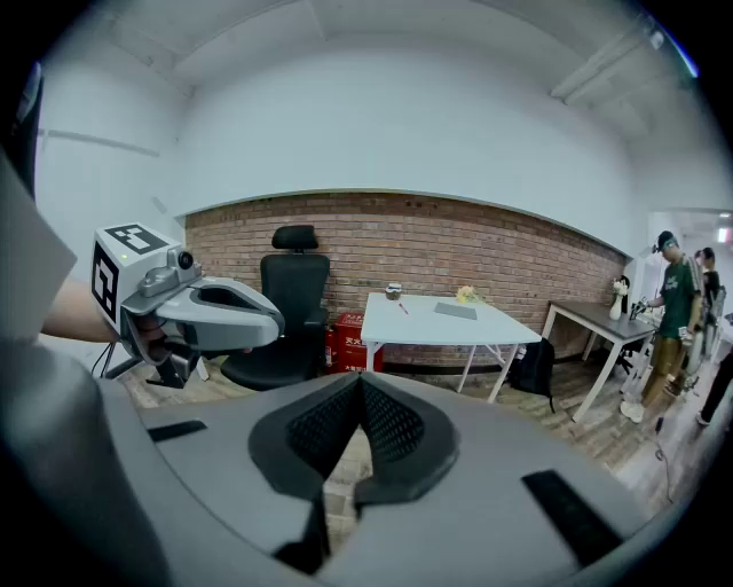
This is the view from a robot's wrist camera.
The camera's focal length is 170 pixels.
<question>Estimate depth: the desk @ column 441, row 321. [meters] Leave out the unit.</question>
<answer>0.748</answer>
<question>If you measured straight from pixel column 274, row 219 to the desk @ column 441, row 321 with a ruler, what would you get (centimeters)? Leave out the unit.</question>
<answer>138.8</answer>
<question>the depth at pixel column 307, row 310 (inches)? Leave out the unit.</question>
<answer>43.6</answer>
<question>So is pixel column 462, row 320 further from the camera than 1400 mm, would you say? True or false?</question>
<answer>false</answer>
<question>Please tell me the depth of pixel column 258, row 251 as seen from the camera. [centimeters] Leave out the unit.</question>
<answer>133.4</answer>
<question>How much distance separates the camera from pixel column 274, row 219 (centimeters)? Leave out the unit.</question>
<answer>125.7</answer>
